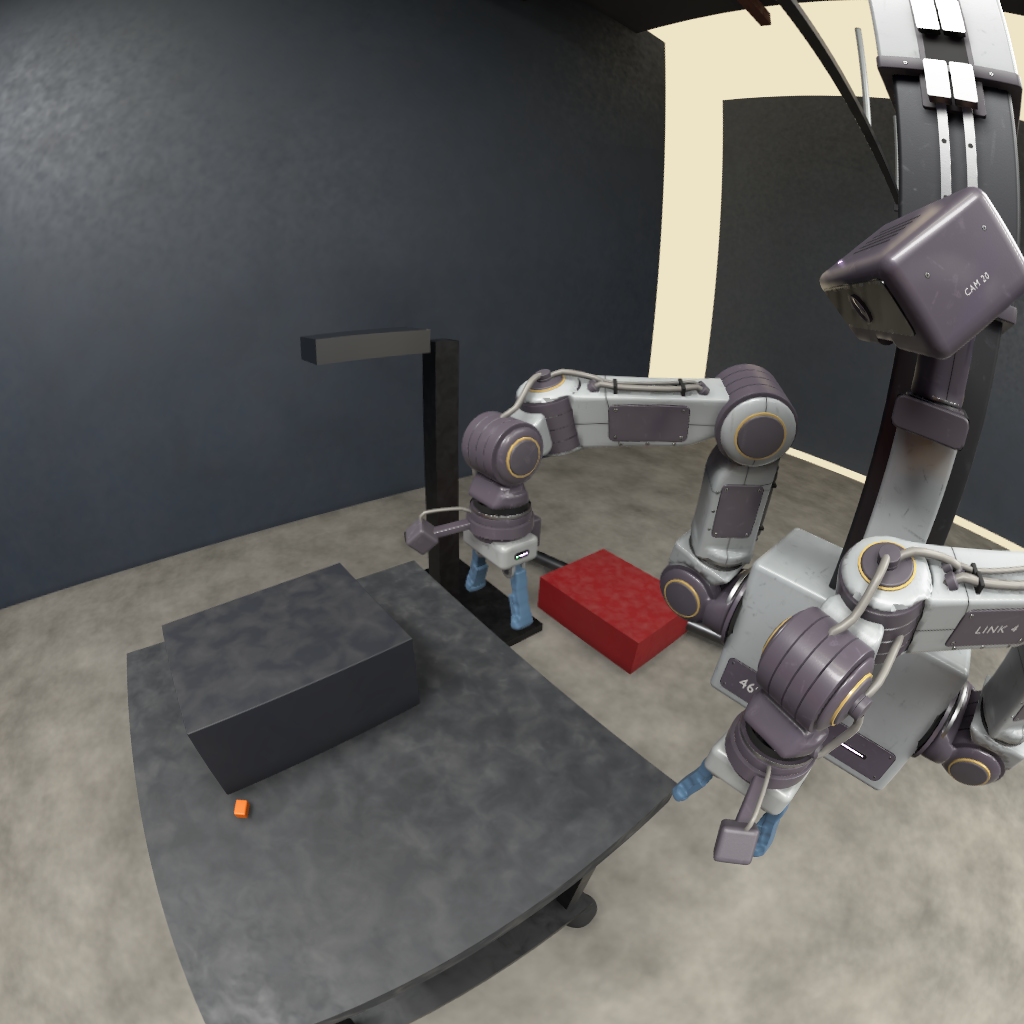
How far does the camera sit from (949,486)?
31.8cm

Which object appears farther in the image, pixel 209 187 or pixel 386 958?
pixel 209 187

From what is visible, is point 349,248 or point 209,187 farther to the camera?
point 349,248

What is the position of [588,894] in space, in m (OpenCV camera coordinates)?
(0.218, 1.088, 1.031)

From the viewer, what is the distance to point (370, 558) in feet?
8.581

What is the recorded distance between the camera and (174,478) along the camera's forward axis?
233.1 cm

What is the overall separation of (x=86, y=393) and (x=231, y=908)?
2.687m

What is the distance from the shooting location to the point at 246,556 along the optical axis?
8.326ft

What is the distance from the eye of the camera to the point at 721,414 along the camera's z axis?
1.352 ft

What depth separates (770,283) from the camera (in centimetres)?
476.0

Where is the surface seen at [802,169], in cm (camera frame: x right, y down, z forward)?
(345.0, -406.8, 384.2)

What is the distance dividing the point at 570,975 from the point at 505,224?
4035mm

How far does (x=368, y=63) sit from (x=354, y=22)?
35.3cm

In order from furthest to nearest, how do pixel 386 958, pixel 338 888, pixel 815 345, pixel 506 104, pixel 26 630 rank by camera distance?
pixel 815 345 > pixel 506 104 > pixel 26 630 > pixel 338 888 > pixel 386 958

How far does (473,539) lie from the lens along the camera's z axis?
49.3cm

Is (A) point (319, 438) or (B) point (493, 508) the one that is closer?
(B) point (493, 508)

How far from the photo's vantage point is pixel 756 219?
457.8 cm

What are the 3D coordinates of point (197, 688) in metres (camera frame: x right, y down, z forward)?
(-0.466, 0.261, 0.562)

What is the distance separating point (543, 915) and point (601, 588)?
1.455 m

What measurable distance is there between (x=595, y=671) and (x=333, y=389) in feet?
7.449

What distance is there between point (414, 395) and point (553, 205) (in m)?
1.928

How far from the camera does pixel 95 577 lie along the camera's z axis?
213.2cm

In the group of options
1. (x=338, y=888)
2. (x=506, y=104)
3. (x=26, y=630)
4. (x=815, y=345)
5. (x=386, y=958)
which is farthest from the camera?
(x=815, y=345)
